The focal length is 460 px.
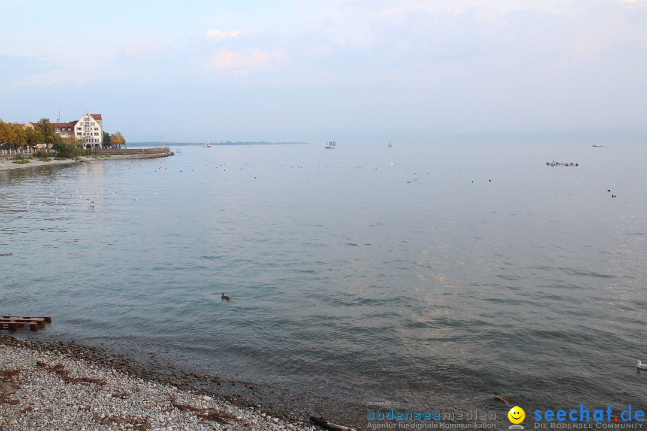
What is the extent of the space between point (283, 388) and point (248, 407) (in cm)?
150

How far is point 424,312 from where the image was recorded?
19.8 meters

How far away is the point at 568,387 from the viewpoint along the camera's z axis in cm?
1393

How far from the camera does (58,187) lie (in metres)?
69.8

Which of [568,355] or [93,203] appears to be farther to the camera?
[93,203]

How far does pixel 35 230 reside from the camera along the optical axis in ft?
122

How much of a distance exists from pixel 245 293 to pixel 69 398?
10.6 m

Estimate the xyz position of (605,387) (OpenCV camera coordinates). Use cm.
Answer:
(843, 515, 1388)

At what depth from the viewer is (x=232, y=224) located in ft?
133

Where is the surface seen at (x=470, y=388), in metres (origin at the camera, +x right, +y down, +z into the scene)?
(4.37, 5.15, 13.79)

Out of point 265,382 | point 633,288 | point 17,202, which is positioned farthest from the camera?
point 17,202

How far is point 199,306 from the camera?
20375 mm

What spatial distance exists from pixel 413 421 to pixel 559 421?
3944 mm

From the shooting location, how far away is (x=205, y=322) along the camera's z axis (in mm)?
18609

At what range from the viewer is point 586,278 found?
970 inches

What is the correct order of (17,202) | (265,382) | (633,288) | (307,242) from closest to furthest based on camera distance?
(265,382) → (633,288) → (307,242) → (17,202)

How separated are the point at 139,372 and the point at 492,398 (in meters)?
10.4

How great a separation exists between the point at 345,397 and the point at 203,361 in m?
4.96

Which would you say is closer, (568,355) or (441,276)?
(568,355)

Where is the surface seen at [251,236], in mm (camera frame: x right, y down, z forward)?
(-5457, 1575, 35375)

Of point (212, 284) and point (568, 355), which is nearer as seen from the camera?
point (568, 355)

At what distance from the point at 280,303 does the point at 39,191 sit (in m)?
56.8

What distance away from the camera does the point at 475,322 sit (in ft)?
61.5
